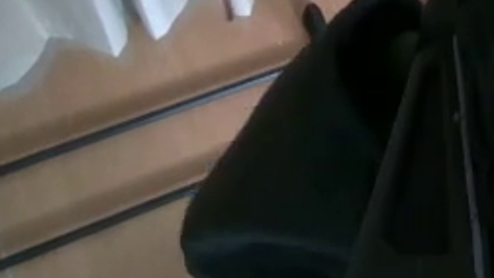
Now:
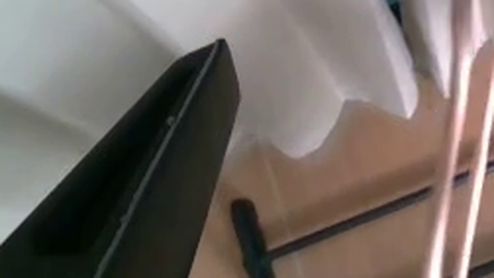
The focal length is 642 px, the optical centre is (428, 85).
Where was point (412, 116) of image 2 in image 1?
[121, 53]
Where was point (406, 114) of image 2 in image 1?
[114, 52]
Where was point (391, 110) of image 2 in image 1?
[98, 48]
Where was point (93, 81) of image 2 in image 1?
out of view
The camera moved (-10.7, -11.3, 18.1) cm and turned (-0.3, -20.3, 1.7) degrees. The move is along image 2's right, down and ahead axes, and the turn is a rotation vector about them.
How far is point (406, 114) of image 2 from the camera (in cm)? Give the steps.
Match in image 1: (114, 52)
Lens distortion: small
With the camera's turn undone = (114, 52) rotated by (0.3, 20.3, -1.7) degrees = (362, 57)
Shift in y = 57 - 114 = -57 px
Pixels from centre = 57 - 85 = -28 px
Depth = (focal length × move down - pixels from centre × move ahead) / shift = (642 × (-11.3) - (-28) × 18.1) / (-57) = (-7254.6 - (-506.8)) / (-57) = -6747.8 / (-57) = 118.4 cm
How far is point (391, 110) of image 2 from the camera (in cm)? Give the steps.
Match in image 1: (98, 48)
Lens distortion: small
With the camera's turn undone = (98, 48) rotated by (0.3, 20.3, -1.7) degrees = (349, 54)
Shift in y = 54 - 110 = -56 px
Pixels from centre = 54 - 85 = -31 px
Depth = (focal length × move down - pixels from centre × move ahead) / shift = (642 × (-11.3) - (-31) × 18.1) / (-56) = (-7254.6 - (-561.1)) / (-56) = -6693.5 / (-56) = 119.5 cm
